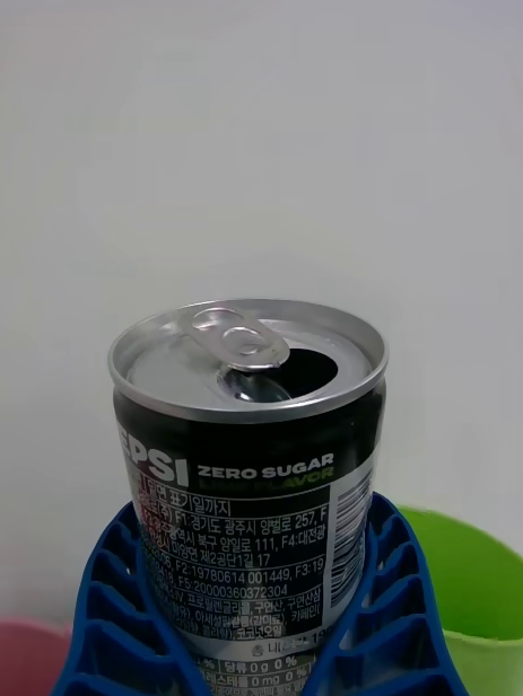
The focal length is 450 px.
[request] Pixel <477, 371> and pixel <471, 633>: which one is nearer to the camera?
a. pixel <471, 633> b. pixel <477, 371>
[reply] a
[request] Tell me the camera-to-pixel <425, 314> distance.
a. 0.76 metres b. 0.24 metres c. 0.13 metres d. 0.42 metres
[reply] d
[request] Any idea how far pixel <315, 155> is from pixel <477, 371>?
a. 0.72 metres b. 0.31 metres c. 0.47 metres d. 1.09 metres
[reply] b
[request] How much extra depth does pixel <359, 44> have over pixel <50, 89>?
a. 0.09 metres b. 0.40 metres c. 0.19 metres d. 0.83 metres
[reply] a
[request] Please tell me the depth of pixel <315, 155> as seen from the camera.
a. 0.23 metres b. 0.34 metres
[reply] b
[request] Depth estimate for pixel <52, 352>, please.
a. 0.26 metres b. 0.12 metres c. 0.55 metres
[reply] a
